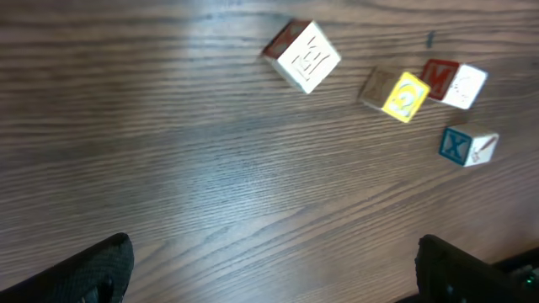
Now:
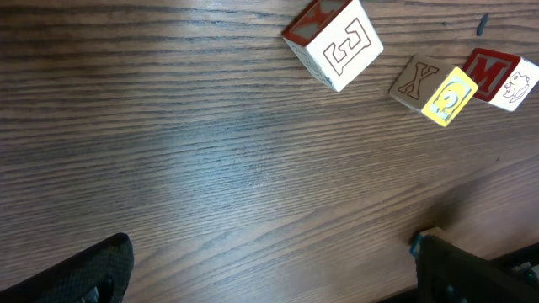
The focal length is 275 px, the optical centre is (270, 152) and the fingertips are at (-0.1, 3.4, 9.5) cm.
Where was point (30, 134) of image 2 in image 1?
[67, 136]
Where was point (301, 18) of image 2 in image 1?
[276, 40]
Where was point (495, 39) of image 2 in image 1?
[444, 50]
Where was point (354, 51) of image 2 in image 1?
[317, 61]
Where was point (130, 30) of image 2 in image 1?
[147, 55]
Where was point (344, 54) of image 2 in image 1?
[308, 63]
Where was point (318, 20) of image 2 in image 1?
[287, 40]
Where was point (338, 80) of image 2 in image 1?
[307, 84]
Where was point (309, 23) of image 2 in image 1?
[281, 42]
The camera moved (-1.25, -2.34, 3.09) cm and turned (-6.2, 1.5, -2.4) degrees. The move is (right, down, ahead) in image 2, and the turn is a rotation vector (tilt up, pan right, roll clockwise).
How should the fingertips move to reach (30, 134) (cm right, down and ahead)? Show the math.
Same point in image 1: (67, 136)
Lens distortion: small
With the camera's turn undone = (67, 136) rotated by (6.2, -1.5, 2.4) degrees = (54, 96)
Shift in y = 96 - 134 = -38 px
Pixels from centre = 96 - 152 = -56 px
Depth = (focal length * move down - pixels from centre * move ahead) / shift = (275 * (-2.34) - (-56) * 3.09) / (-38) = (-643.5 - (-173.04)) / (-38) = -470.46 / (-38) = 12.4 cm
Right of the camera ~ -11.0 cm
Down from the camera ~ -0.8 cm
Offset = (right, down, depth) - fingertips = (-11.0, -0.8, 12.4) - (-0.1, 3.4, 9.5) = (-10.9, -4.2, 2.9) cm
Between the fingers? no
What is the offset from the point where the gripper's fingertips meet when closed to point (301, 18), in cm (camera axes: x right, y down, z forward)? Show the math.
Same point in image 1: (276, 40)
Lens distortion: small
With the camera's turn undone = (276, 40) rotated by (6.2, -1.5, 2.4) degrees = (274, 4)
Shift in x = 274 - 301 = -27 px
Pixels from centre = 274 - 270 = 4 px
Depth = (focal length * move right - pixels from centre * move ahead) / shift = (275 * (-1.25) - 4 * 3.09) / (-27) = (-343.75 - 12.36) / (-27) = -356.11 / (-27) = 13.2 cm
Right of the camera = (x - centre x) * depth / focal length = (301 - 270) * 13.2 / 275 = 1.5 cm
Down from the camera = (y - centre y) * depth / focal length = (18 - 152) * 13.2 / 275 = -6.4 cm
Offset = (right, down, depth) - fingertips = (1.5, -6.4, 13.2) - (-0.1, 3.4, 9.5) = (1.6, -9.8, 3.7) cm
Between the fingers? no
